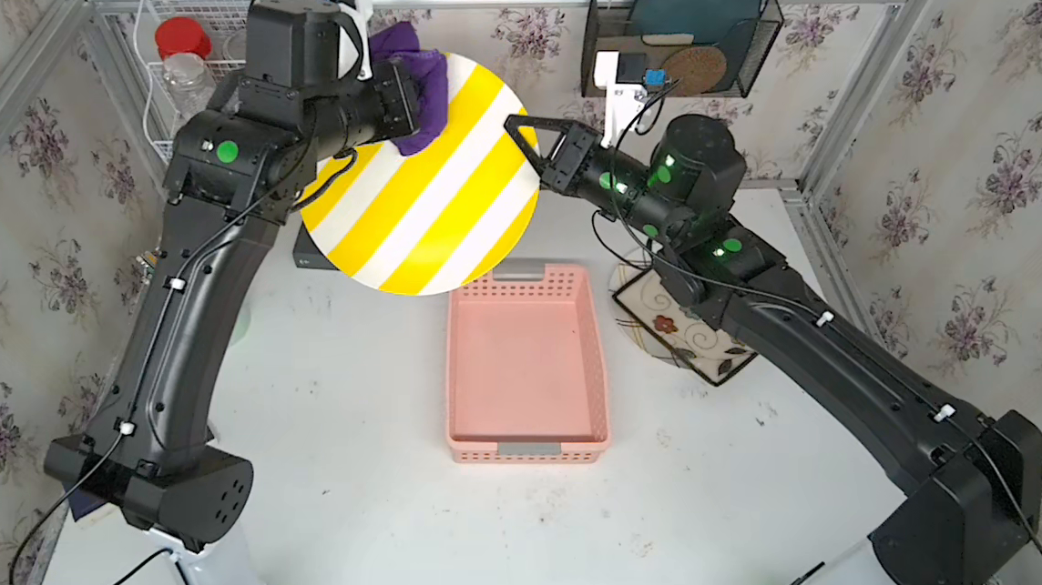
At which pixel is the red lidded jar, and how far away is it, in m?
(172, 35), 0.928 m
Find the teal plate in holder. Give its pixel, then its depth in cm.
(711, 14), 93.9 cm
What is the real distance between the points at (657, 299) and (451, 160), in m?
0.518
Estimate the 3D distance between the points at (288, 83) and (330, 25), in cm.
5.2
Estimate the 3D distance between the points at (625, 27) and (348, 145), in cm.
57.4
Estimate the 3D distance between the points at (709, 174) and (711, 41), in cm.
52.0
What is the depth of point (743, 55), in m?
0.984
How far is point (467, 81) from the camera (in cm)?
68.0
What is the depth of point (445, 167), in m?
0.678
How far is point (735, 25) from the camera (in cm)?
93.1
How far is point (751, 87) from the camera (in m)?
1.015
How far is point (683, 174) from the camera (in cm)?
53.8
